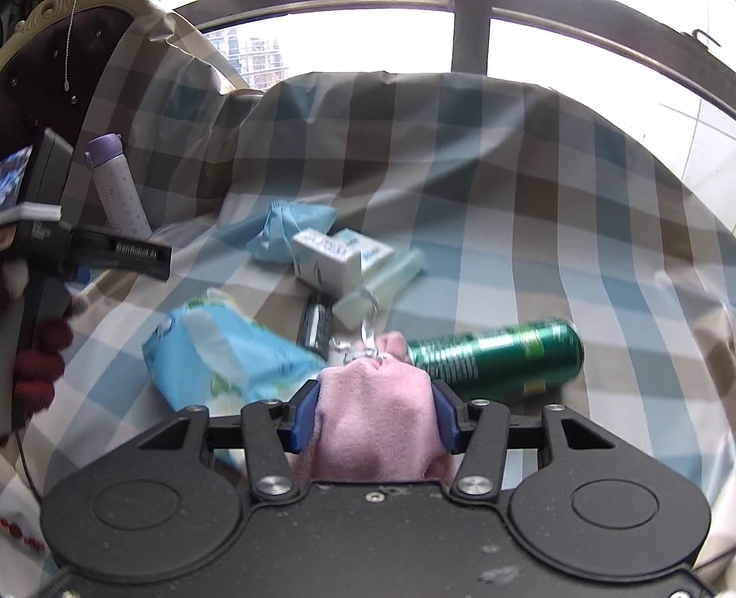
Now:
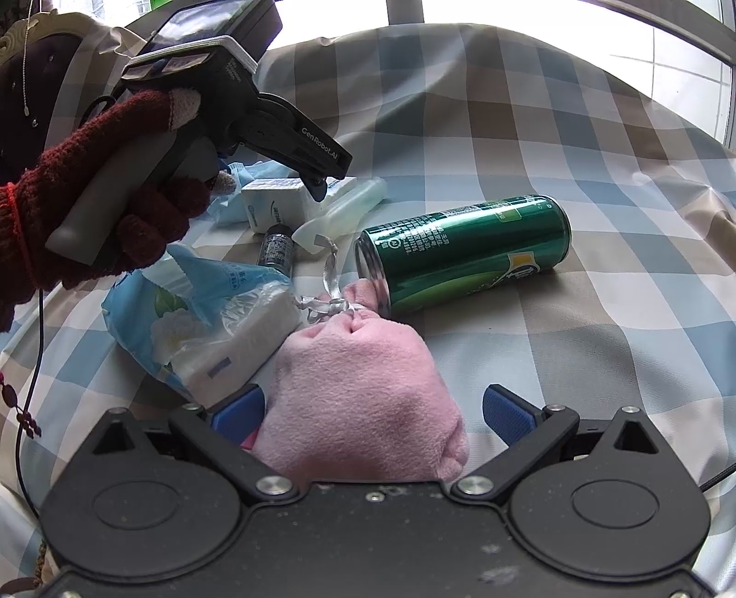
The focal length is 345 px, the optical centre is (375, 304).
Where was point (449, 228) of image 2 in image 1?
[479, 356]
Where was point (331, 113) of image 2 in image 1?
[381, 159]
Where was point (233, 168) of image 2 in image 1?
[278, 206]
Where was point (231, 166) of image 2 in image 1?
[275, 204]
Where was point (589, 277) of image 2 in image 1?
[588, 398]
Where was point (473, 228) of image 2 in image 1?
[500, 359]
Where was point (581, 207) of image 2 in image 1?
[599, 312]
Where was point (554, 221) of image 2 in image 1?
[570, 353]
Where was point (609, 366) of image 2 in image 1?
hidden
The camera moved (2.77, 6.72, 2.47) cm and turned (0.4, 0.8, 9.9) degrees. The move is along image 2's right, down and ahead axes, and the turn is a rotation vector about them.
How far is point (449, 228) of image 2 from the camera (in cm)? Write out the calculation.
Same point in image 1: (479, 356)
Lens distortion: small
With the camera's turn undone = (479, 356) rotated by (-0.4, -0.8, -9.9) degrees = (481, 340)
Shift in y = 340 − 228 = 112 px
Pixels from centre = 340 − 304 = 36 px
Depth = (focal length × move down − pixels from centre × move ahead) ÷ shift = (345 × 6.72 − 36 × 2.47) ÷ 112 = (2318.4 − 88.92) ÷ 112 = 2229.48 ÷ 112 = 19.9 cm
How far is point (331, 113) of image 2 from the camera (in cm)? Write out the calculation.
Same point in image 1: (381, 159)
Lens distortion: too large to triangulate
Depth ≈ 41.9 cm
